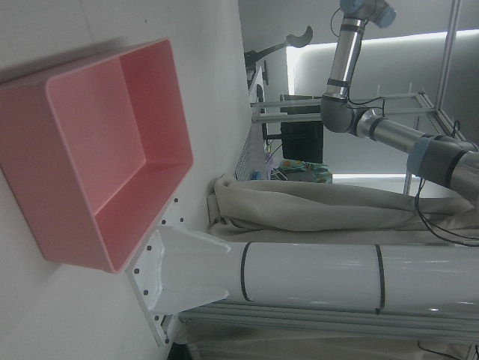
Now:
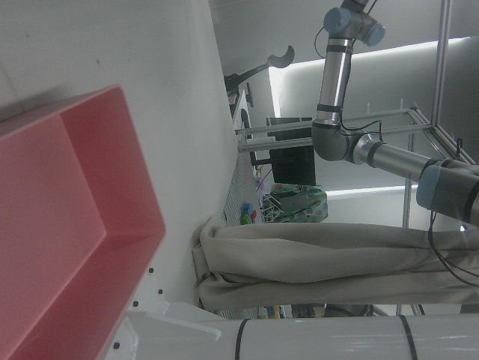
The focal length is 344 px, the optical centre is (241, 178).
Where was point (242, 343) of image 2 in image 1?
[247, 256]
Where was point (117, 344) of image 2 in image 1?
[149, 247]
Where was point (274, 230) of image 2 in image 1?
[279, 186]
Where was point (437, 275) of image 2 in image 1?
[418, 233]
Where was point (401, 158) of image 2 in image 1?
[399, 132]
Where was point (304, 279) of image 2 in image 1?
[302, 228]
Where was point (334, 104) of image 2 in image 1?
[343, 79]
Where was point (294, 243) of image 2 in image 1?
[296, 197]
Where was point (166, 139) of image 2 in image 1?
[192, 97]
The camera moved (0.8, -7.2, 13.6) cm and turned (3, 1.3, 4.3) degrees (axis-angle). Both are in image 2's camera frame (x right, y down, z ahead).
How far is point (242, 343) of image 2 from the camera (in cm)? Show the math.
Match in image 1: (247, 256)
Lens distortion: small
Without the rotation = (247, 256) rotated by (-3, -1.3, -4.3) degrees = (246, 275)
Shift in y = 275 - 343 = -68 px
Pixels from centre = 275 - 178 = 97 px
Depth = (focal length × move down - pixels from centre × move ahead) / shift = (344 × (-7.2) - 97 × 13.6) / (-68) = (-2476.8 - 1319.2) / (-68) = -3796 / (-68) = 55.8 cm
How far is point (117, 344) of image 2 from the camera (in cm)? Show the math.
Match in image 1: (149, 247)
Lens distortion: small
Without the rotation = (149, 247) rotated by (-3, -1.3, -4.3) degrees = (146, 274)
Shift in y = 274 - 344 = -70 px
Pixels from centre = 274 - 178 = 96 px
Depth = (focal length × move down - pixels from centre × move ahead) / shift = (344 × (-7.2) - 96 × 13.6) / (-70) = (-2476.8 - 1305.6) / (-70) = -3782.4 / (-70) = 54.0 cm
